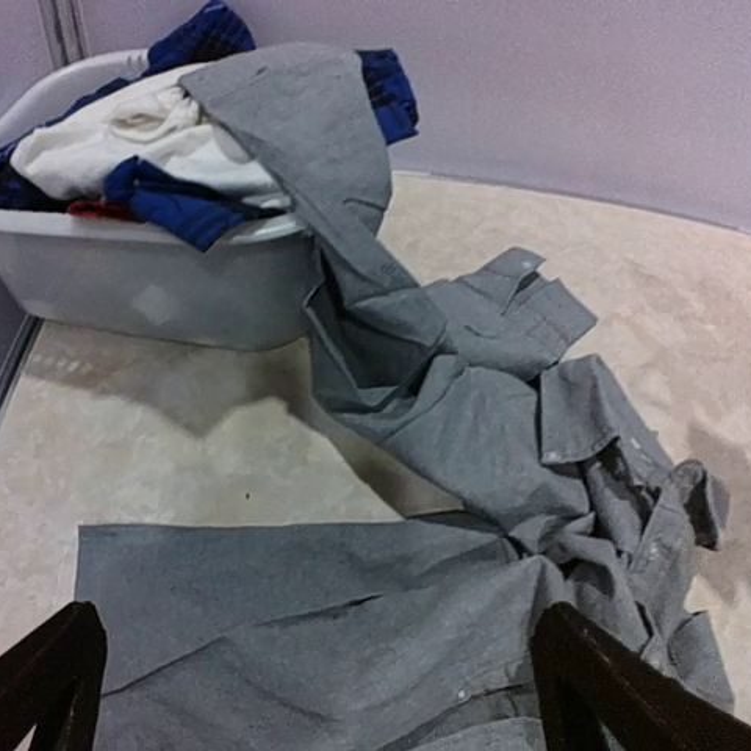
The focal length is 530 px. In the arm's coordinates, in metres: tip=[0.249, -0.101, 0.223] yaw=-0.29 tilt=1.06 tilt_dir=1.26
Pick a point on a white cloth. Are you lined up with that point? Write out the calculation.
White cloth: pixel (152, 121)
Going straight down, the gripper lands at: (307, 681)
Gap right in the image ~ -0.106 m
Gap up in the image ~ 0.299 m
Image right, in the arm's axes = (cos(yaw), sin(yaw)) = (cos(-0.29), sin(-0.29)) = (0.958, -0.286)
Image up, in the arm's axes = (-sin(yaw), cos(yaw)) = (0.286, 0.958)
Move = gap right * image right + gap up * image up = -0.106 * (0.958, -0.286) + 0.299 * (0.286, 0.958) = (-0.016, 0.317) m
Goal = tip + move = (0.249, -0.101) + (-0.016, 0.317) = (0.233, 0.216) m
Length of the move = sqrt((-0.016)**2 + 0.317**2) = 0.317 m
Lined up (within 0.02 m)? 0.317 >= 0.02, so no
